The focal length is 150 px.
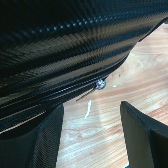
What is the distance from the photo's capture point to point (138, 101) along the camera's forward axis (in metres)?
0.294

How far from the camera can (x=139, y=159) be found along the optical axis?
86 millimetres

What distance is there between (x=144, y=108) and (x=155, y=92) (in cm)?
5.4

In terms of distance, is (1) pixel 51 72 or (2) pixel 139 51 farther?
(2) pixel 139 51

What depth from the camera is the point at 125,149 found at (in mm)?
255

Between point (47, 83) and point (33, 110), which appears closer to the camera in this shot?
point (47, 83)

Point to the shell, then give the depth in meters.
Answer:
(29,45), 0.045 meters

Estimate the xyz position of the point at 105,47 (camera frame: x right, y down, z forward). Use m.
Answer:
(0.011, -0.017, 0.072)

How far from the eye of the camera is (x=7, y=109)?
8.9cm

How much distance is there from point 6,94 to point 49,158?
54mm

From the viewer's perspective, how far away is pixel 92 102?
10.09 inches

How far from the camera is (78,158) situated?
222 millimetres

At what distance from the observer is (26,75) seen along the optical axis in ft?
0.201

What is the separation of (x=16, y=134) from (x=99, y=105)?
19.9cm

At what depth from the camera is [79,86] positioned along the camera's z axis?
0.388 ft

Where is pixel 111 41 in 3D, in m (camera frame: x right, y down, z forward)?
(0.013, -0.019, 0.068)

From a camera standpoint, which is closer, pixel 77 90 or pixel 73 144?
pixel 77 90

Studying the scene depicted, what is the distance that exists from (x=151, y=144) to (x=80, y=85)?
0.066 m
